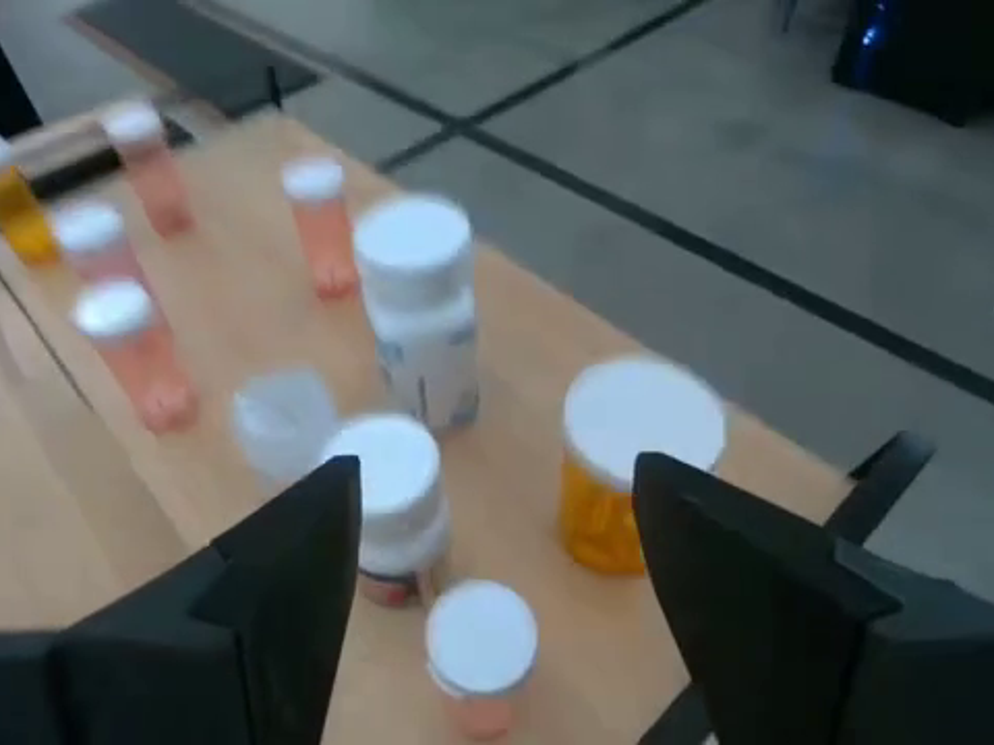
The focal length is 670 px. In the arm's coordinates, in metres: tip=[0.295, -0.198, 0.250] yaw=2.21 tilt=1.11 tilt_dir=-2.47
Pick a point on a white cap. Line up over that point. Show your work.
White cap: at (479, 619)
Where the gripper would land: (499, 668)
Error right in the image ≈ -0.005 m
Error up in the image ≈ 0.012 m
Image right, in the arm's axes = (cos(yaw), sin(yaw)) = (cos(2.21), sin(2.21)) = (-0.597, 0.803)
Image up, in the arm's axes = (-sin(yaw), cos(yaw)) = (-0.803, -0.597)
Move = error right × image right + error up × image up = -0.005 × (-0.597, 0.803) + 0.012 × (-0.803, -0.597) = (-0.007, -0.011) m
Goal = tip + move = (0.295, -0.198) + (-0.007, -0.011) = (0.288, -0.209) m
Distance to move = √((-0.007)² + (-0.011)²) = 0.013 m
Lined up before moving (within 0.02 m)? 0.013 < 0.02, so yes
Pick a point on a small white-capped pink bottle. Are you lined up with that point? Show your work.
Small white-capped pink bottle: at (131, 123)
Where the gripper would land: (499, 668)
Error right in the image ≈ -0.181 m
Error up in the image ≈ 0.281 m
Image right, in the arm's axes = (cos(yaw), sin(yaw)) = (cos(2.21), sin(2.21)) = (-0.597, 0.803)
Image up, in the arm's axes = (-sin(yaw), cos(yaw)) = (-0.803, -0.597)
Move = error right × image right + error up × image up = -0.181 × (-0.597, 0.803) + 0.281 × (-0.803, -0.597) = (-0.118, -0.313) m
Goal = tip + move = (0.295, -0.198) + (-0.118, -0.313) = (0.177, -0.511) m
Distance to move = √((-0.118)² + (-0.313)²) = 0.335 m
Lined up (within 0.02 m)? 0.335 ≥ 0.02, so no
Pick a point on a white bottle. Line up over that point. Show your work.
White bottle: at (411, 234)
Where the gripper would land: (499, 668)
Error right in the image ≈ -0.021 m
Error up in the image ≈ 0.121 m
Image right, in the arm's axes = (cos(yaw), sin(yaw)) = (cos(2.21), sin(2.21)) = (-0.597, 0.803)
Image up, in the arm's axes = (-sin(yaw), cos(yaw)) = (-0.803, -0.597)
Move = error right × image right + error up × image up = -0.021 × (-0.597, 0.803) + 0.121 × (-0.803, -0.597) = (-0.085, -0.089) m
Goal = tip + move = (0.295, -0.198) + (-0.085, -0.089) = (0.210, -0.287) m
Distance to move = √((-0.085)² + (-0.089)²) = 0.123 m
Lined up before moving (within 0.02 m)? 0.123 ≥ 0.02, so no
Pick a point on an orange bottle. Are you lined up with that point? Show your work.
Orange bottle: at (117, 319)
Where the gripper would land: (499, 668)
Error right in the image ≈ -0.130 m
Error up in the image ≈ 0.115 m
Image right, in the arm's axes = (cos(yaw), sin(yaw)) = (cos(2.21), sin(2.21)) = (-0.597, 0.803)
Image up, in the arm's axes = (-sin(yaw), cos(yaw)) = (-0.803, -0.597)
Move = error right × image right + error up × image up = -0.130 × (-0.597, 0.803) + 0.115 × (-0.803, -0.597) = (-0.015, -0.173) m
Goal = tip + move = (0.295, -0.198) + (-0.015, -0.173) = (0.280, -0.371) m
Distance to move = √((-0.015)² + (-0.173)²) = 0.174 m
Lined up (within 0.02 m)? 0.174 ≥ 0.02, so no
